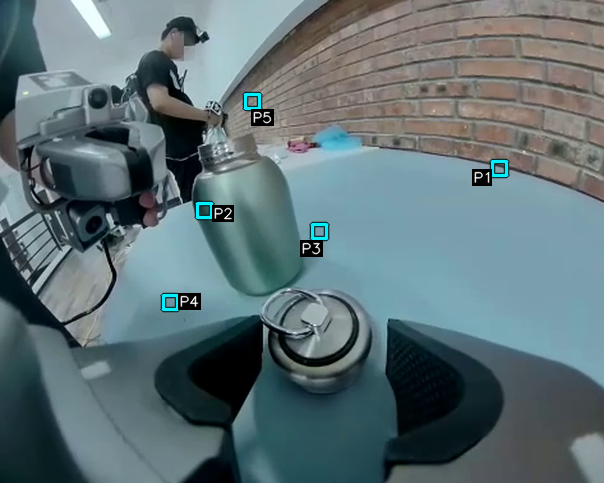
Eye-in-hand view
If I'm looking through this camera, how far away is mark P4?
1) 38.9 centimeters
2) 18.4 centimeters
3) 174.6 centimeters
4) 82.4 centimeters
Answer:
2
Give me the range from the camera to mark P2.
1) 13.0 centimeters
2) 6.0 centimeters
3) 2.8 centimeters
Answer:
1
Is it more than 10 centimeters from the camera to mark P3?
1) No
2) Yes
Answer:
2
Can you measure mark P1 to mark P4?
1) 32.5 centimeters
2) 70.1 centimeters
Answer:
2
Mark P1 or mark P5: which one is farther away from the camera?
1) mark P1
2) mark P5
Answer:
2
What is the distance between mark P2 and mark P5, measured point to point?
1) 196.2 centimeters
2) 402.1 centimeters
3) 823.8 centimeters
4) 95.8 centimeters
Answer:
1
